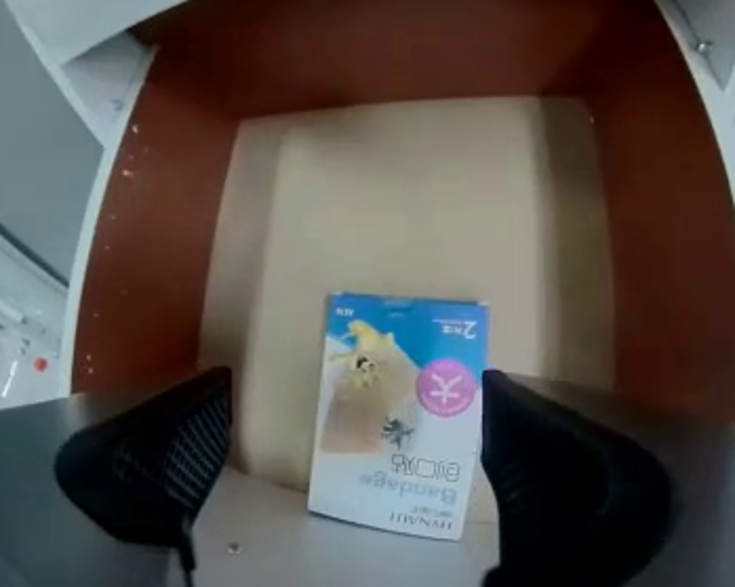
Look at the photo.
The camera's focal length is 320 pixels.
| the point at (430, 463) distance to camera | 19.4 cm |
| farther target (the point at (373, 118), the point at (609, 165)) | the point at (373, 118) |
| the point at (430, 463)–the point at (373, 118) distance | 24.3 cm |
